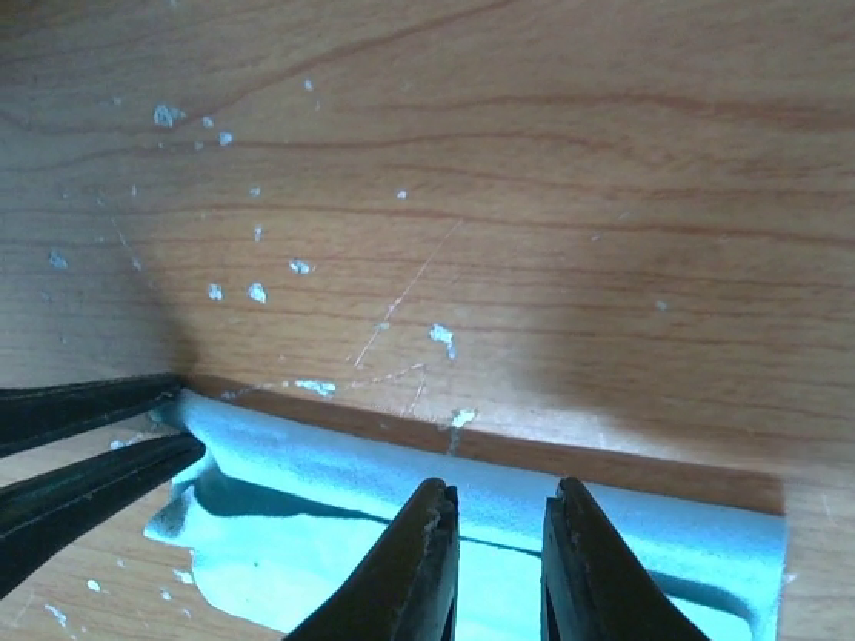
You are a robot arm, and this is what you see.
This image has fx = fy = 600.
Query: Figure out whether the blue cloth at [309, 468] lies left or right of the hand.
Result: Left
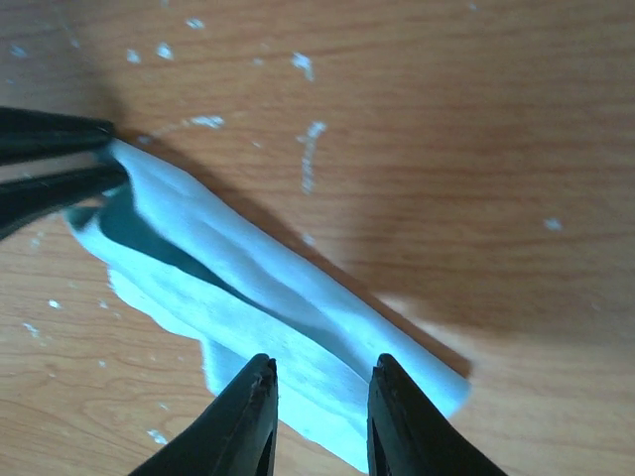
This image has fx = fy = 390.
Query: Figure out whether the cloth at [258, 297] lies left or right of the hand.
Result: Left
